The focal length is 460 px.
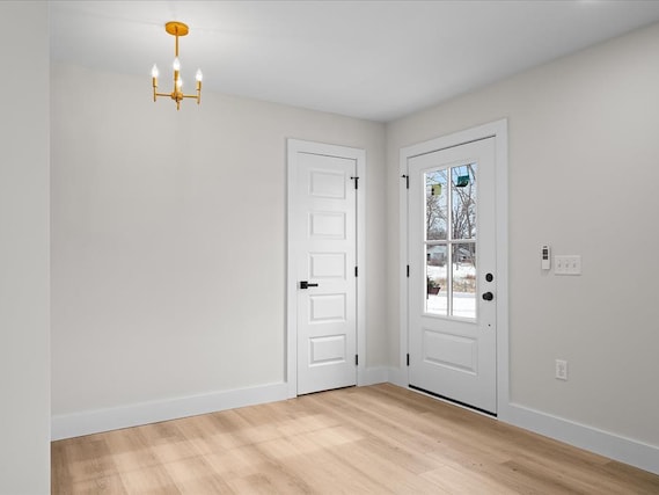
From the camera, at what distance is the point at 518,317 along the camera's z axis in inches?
132

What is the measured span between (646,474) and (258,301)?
2.78 m

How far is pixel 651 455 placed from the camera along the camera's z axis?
103 inches

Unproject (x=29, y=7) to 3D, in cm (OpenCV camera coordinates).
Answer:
(-71, -57, 106)

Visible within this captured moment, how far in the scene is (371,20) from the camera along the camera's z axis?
101 inches

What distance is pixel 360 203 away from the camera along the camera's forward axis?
4.43 m

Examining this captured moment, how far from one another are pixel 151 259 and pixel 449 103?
9.01ft

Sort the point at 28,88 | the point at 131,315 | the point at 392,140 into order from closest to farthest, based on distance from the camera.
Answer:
1. the point at 28,88
2. the point at 131,315
3. the point at 392,140

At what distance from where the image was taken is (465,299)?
12.3 ft

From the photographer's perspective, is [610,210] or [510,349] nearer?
[610,210]

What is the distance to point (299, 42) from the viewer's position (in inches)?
111

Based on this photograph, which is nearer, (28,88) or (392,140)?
(28,88)

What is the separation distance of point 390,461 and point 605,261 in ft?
5.84

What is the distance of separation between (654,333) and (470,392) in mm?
1440

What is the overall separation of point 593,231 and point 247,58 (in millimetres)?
2486

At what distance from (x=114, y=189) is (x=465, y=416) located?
123 inches

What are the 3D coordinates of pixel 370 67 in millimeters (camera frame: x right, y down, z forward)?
(284, -1267, 3233)

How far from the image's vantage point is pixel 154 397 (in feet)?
11.0

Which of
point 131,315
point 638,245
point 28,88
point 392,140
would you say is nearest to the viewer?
point 28,88

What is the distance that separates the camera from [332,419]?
11.3 ft

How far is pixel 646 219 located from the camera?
2.67 m

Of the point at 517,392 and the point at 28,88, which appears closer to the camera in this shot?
the point at 28,88

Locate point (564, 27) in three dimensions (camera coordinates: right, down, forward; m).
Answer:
(1.35, -1.26, 2.67)
